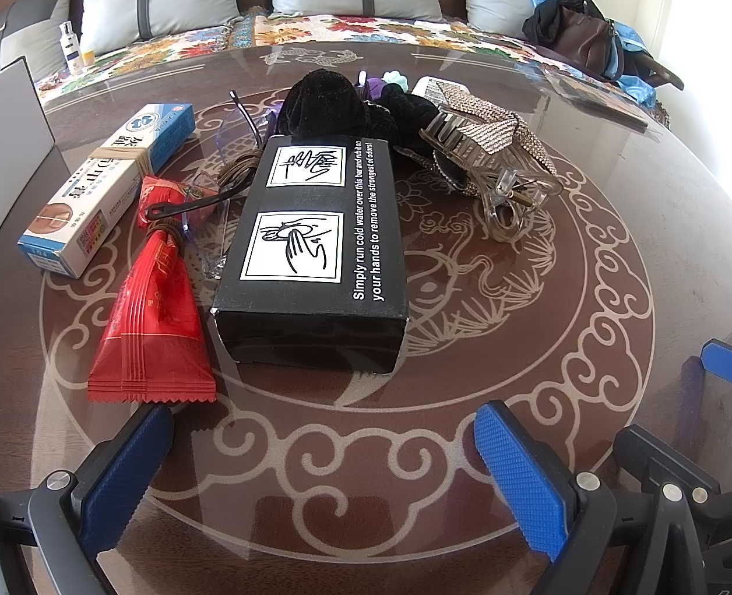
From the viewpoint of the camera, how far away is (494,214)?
0.531ft

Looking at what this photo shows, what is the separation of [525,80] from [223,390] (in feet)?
1.614

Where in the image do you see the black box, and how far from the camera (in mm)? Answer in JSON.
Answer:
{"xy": [319, 247], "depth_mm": 112}

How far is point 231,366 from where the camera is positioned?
120 millimetres

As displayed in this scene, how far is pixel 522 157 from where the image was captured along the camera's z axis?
153 millimetres

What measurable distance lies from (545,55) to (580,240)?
1.117 metres

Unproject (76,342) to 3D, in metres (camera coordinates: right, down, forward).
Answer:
(-0.122, 0.019, 0.115)

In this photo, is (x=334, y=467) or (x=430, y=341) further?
(x=430, y=341)

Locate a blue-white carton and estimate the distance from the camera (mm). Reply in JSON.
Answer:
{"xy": [109, 189], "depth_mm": 142}

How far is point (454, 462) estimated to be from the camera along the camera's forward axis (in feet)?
0.354

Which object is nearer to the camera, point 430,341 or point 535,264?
point 430,341

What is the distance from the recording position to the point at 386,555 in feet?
0.290

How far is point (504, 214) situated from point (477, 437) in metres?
0.123

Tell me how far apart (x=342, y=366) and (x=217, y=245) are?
0.275ft

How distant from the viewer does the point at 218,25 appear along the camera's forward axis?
0.768 meters

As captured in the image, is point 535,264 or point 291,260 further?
point 535,264

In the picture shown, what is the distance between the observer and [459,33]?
2.756 ft

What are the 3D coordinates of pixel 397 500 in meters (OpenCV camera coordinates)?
(0.012, 0.063, 0.099)

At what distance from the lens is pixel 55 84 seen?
56.6 centimetres
